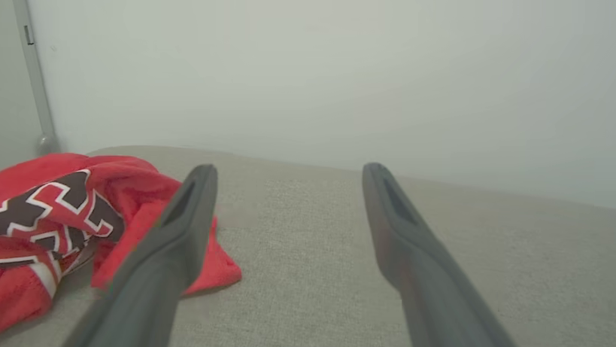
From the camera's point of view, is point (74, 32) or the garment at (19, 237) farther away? point (74, 32)
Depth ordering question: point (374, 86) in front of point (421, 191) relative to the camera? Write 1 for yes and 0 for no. 0
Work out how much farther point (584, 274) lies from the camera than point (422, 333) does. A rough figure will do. 276 mm
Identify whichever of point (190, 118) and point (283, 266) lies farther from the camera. point (190, 118)
